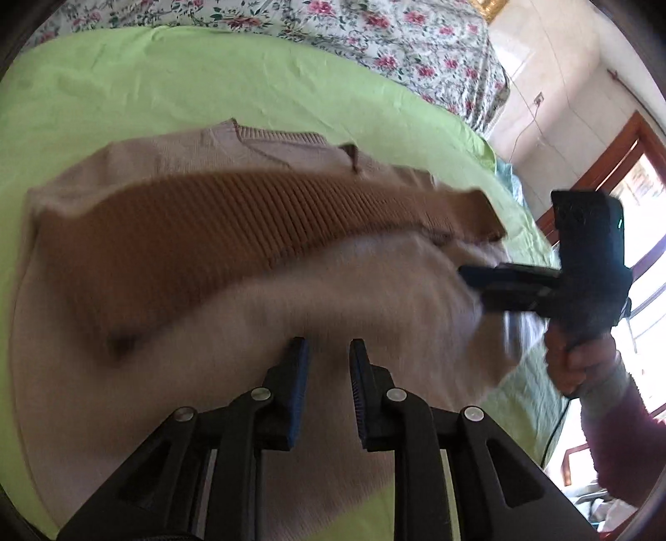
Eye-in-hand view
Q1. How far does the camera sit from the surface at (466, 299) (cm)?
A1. 18.6 centimetres

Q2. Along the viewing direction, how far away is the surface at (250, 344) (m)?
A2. 0.111 metres

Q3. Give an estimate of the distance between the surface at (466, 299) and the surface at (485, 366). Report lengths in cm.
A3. 5.9 centimetres

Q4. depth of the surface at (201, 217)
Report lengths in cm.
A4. 11.4 centimetres

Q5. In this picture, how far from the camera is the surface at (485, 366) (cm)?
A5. 17.1 centimetres

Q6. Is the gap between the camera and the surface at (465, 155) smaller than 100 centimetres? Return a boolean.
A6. true

